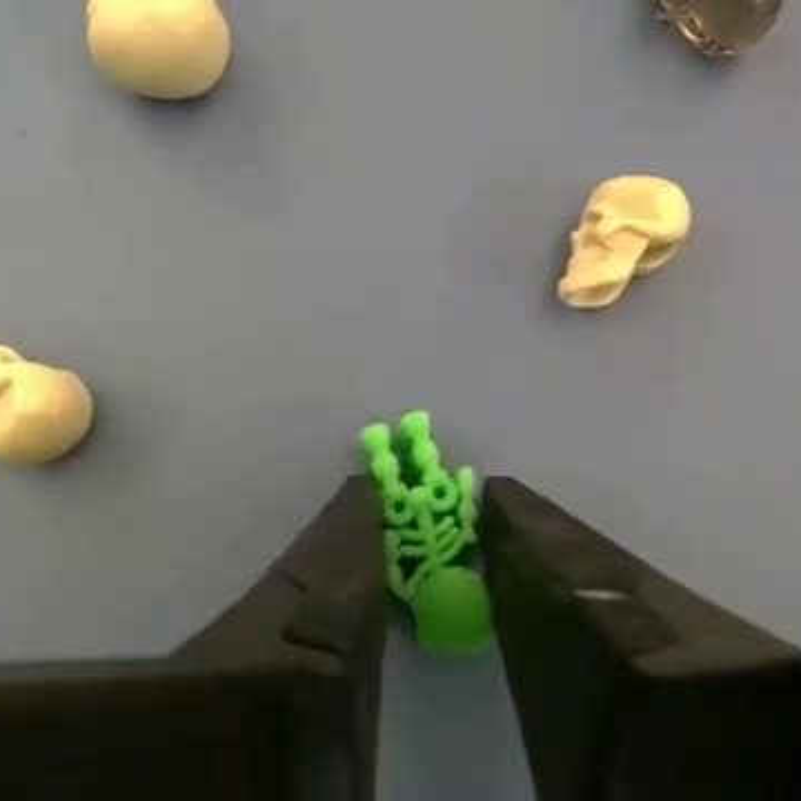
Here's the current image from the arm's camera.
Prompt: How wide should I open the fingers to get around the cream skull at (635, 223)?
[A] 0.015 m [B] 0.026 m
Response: [A] 0.015 m

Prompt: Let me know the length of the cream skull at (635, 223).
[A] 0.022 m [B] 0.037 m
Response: [A] 0.022 m

